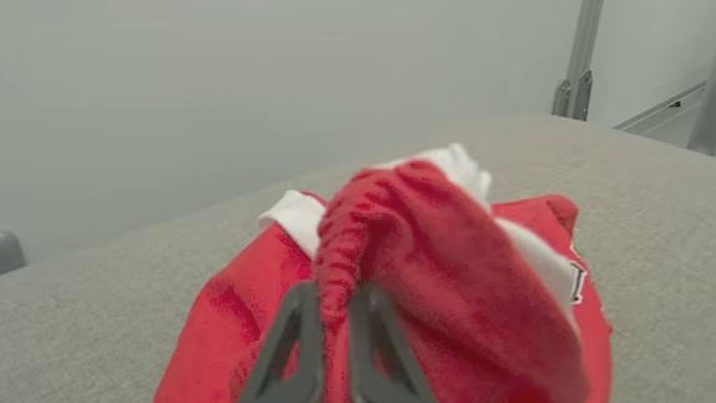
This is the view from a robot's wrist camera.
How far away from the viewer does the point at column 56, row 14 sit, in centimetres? 58.5 centimetres
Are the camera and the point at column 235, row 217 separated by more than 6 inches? Yes
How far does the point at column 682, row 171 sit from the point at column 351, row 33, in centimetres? 47.4 centimetres
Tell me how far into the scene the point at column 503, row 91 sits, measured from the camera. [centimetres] 109.1 centimetres
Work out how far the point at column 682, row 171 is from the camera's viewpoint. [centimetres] 48.0 centimetres
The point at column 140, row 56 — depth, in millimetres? 652 millimetres
